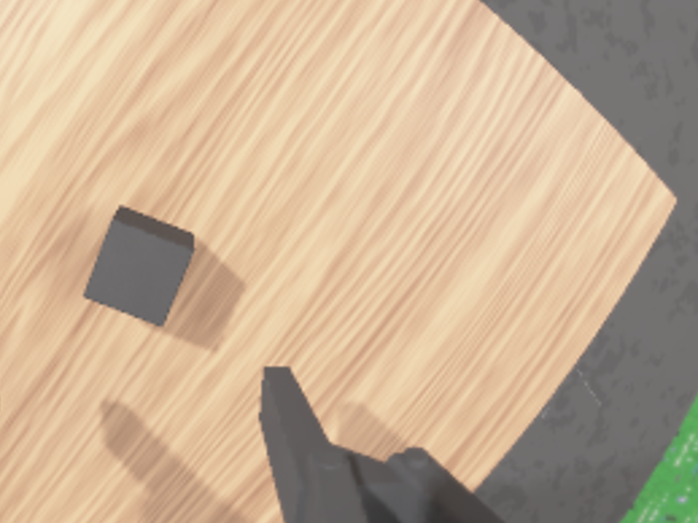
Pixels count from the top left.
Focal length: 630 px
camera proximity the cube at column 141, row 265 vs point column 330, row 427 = cube at column 141, row 265
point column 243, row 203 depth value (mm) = 168
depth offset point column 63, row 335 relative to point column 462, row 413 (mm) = -39
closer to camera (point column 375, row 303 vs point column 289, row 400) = point column 289, row 400
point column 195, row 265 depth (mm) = 169
